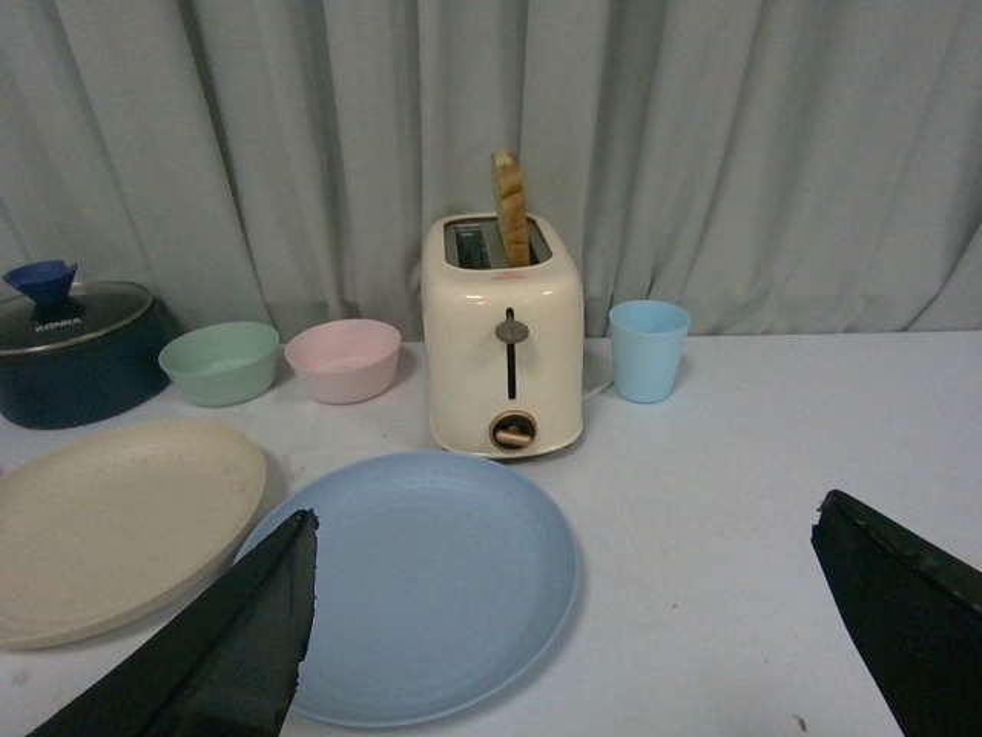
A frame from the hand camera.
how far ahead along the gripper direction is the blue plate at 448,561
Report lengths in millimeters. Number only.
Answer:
231
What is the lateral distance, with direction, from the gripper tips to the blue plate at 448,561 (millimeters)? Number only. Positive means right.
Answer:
-39
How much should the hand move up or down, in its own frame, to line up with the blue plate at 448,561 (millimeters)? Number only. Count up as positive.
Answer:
-259
